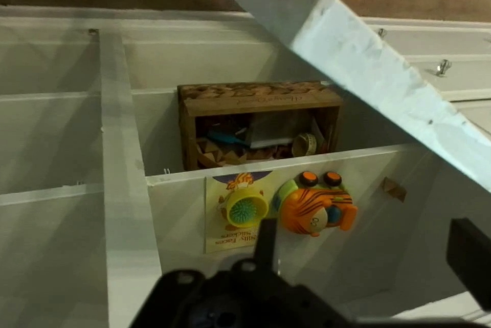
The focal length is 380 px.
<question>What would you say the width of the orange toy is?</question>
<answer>Around 11.0 cm across.</answer>
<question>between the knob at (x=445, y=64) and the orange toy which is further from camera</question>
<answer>The knob is more distant.</answer>
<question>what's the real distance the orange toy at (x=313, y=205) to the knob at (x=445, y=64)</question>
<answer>It comes to 47.9 cm.</answer>
